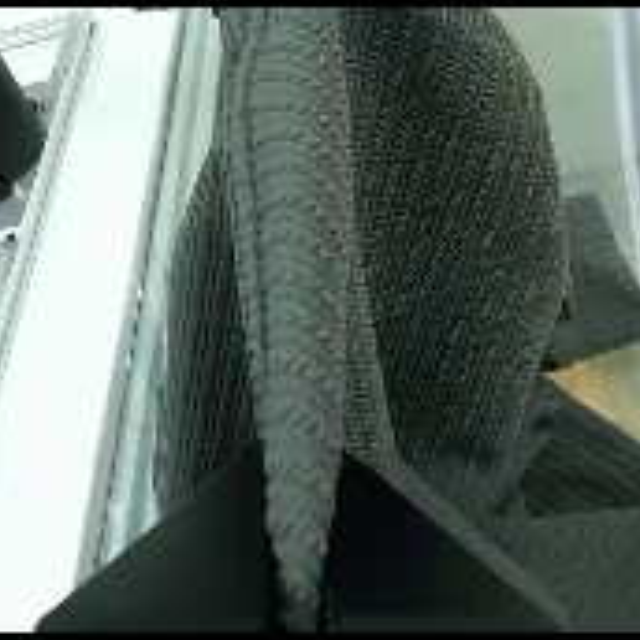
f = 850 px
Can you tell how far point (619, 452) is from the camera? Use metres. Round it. 0.36 metres.
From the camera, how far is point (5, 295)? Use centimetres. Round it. 57 centimetres.
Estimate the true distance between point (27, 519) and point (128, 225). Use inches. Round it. 9 inches.
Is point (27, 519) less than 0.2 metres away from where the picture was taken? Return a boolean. False
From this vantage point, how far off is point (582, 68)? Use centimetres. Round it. 57 centimetres.
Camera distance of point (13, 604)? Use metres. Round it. 0.41 metres.
